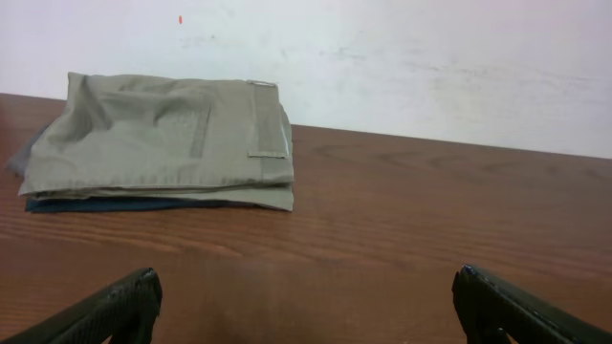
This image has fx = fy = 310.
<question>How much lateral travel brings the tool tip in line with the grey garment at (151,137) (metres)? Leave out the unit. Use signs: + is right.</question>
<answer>-0.184</answer>
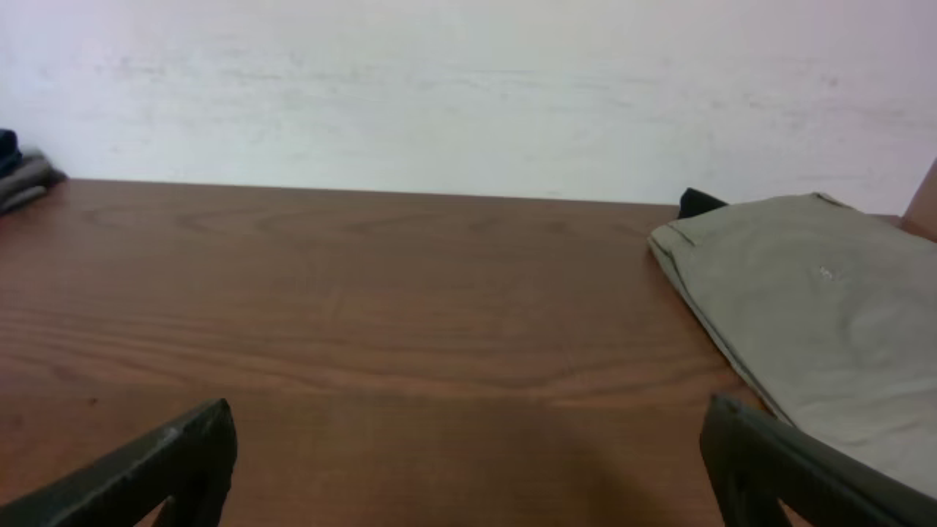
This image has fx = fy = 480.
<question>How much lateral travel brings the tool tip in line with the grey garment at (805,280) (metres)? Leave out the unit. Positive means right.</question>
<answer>0.283</answer>
